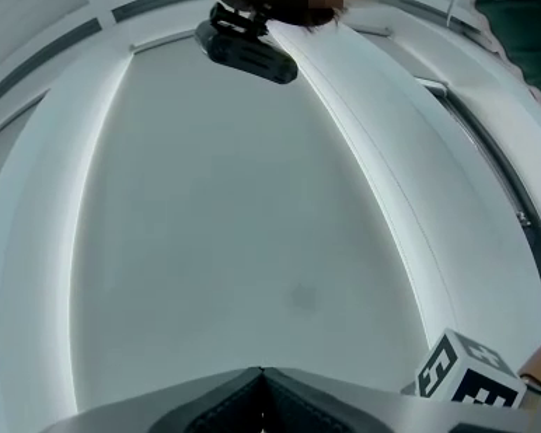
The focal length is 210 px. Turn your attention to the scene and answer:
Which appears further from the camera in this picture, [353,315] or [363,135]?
[363,135]

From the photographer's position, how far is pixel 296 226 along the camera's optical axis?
42.4cm

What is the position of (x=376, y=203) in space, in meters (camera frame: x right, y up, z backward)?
(0.233, 0.035, -0.455)

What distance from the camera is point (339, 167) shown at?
1.652 ft

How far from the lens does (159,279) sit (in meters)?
0.368

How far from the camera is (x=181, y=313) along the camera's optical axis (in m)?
0.337

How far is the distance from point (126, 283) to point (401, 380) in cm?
57.0

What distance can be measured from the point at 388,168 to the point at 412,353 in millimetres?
368

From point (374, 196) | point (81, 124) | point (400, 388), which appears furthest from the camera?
point (81, 124)

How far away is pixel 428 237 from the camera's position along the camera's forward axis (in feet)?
1.093

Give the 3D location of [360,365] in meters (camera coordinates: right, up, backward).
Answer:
(0.164, -0.249, -0.294)

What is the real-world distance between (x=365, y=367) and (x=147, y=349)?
15.74 inches

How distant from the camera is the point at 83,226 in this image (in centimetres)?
43.0

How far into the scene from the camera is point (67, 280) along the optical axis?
35.6cm

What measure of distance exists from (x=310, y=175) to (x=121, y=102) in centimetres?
76.8

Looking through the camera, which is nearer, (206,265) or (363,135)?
(206,265)

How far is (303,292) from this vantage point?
14.11 inches

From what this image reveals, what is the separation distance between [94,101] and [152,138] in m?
0.356

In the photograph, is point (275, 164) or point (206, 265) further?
point (275, 164)

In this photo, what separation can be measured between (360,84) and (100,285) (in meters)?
0.740

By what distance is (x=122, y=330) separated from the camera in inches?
12.39

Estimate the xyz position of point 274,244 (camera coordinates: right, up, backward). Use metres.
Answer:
(0.007, -0.053, -0.404)

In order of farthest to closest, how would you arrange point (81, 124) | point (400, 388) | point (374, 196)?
point (81, 124) > point (374, 196) > point (400, 388)
